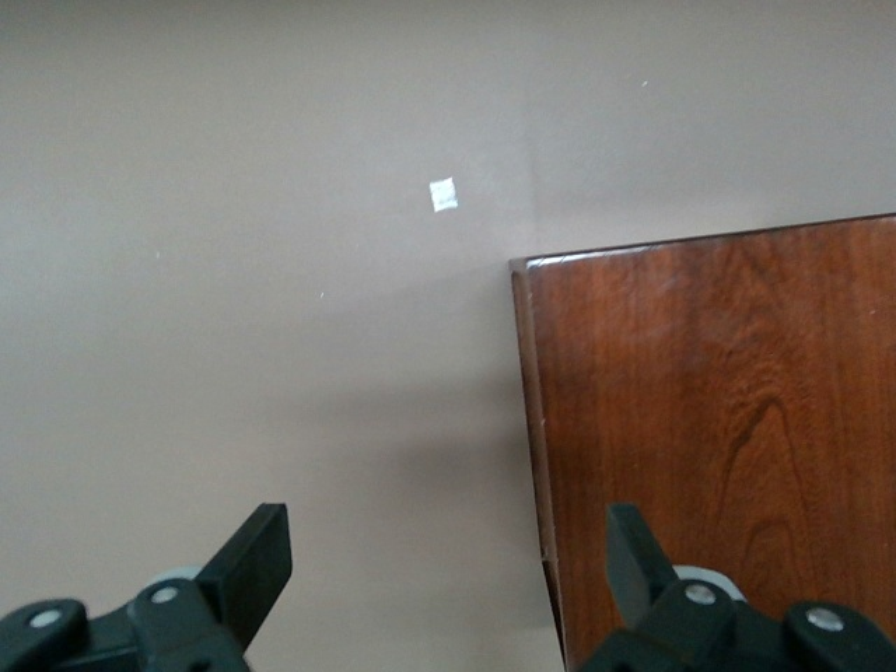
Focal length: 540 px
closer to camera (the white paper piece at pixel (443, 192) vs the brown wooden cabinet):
The brown wooden cabinet.
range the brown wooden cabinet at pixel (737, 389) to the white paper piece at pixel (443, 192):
33.7 centimetres.
